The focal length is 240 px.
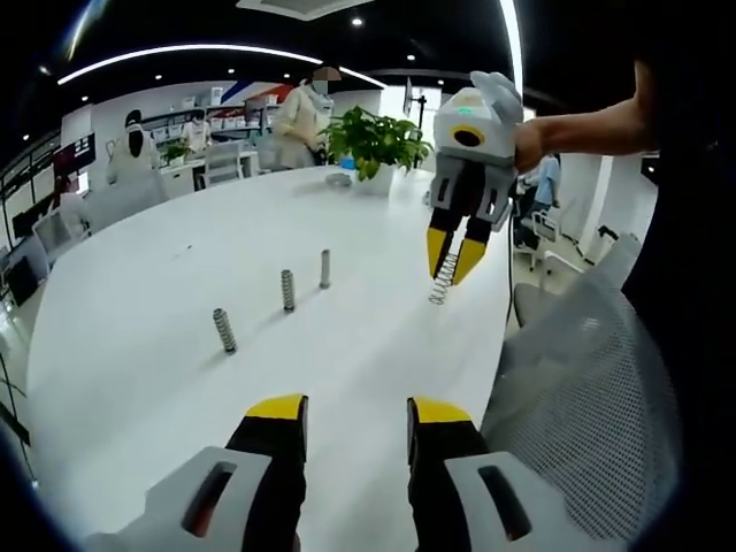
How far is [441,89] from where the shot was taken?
12.838ft

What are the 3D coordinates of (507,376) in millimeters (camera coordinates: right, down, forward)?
(193, 120, 262)

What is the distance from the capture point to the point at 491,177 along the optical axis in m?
0.192

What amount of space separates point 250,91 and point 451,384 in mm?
6421

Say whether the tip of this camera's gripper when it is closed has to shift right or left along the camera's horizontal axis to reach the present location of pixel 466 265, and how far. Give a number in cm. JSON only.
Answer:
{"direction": "right", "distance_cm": 9.4}

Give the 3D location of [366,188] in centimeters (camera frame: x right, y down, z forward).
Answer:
(1.8, -36.0, 84.6)

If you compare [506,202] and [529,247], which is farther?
[529,247]

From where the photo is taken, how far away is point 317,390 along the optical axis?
0.222 m

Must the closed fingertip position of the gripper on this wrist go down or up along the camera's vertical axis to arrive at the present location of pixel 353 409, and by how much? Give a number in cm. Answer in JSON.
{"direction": "down", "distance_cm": 5.8}

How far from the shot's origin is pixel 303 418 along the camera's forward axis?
8.4 centimetres

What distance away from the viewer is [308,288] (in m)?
0.357

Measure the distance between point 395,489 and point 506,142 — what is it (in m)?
0.304

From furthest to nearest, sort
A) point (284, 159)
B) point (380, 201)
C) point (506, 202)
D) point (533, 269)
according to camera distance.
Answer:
point (533, 269)
point (284, 159)
point (380, 201)
point (506, 202)

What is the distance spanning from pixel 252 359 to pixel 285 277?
4.05 inches

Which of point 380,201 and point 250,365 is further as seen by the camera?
point 380,201

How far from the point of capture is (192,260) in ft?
1.280

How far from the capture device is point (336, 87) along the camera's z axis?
4.728 meters

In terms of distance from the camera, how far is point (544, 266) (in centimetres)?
98.7

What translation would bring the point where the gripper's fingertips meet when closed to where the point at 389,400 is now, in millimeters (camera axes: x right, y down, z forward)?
(24, 55, 104)

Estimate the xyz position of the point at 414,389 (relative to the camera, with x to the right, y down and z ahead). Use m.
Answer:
(0.055, 0.108, 0.233)

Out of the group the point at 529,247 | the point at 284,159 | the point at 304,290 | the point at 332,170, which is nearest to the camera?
the point at 304,290

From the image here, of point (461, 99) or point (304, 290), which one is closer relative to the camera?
point (461, 99)

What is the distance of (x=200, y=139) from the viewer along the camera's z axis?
2.631 meters

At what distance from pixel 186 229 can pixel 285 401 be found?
630mm

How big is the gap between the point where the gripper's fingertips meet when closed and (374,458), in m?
0.104

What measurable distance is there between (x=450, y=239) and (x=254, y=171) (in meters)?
3.137

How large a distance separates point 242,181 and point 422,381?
1.175 m
